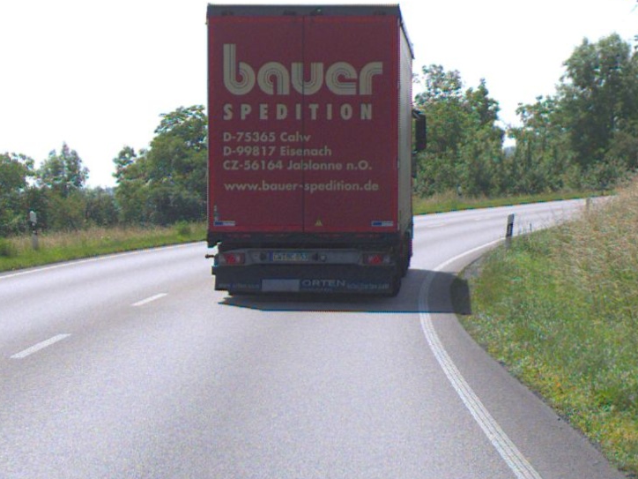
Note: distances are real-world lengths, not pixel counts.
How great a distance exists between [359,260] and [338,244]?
3.32 meters

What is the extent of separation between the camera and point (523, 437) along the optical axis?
61.2ft

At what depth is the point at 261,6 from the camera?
39063 millimetres

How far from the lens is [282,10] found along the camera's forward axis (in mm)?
38825

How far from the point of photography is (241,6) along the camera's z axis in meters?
39.1

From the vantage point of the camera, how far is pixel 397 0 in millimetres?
38963

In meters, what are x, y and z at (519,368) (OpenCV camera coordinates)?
(1.71, 1.09, 25.82)

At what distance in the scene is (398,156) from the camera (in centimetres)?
3901

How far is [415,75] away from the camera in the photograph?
1526 inches

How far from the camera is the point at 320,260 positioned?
39243 mm

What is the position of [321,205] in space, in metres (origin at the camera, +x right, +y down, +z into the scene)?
(0.02, -0.43, 39.07)

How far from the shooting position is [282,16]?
128ft

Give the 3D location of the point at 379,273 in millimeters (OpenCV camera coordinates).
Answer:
(781, 446, 39153)
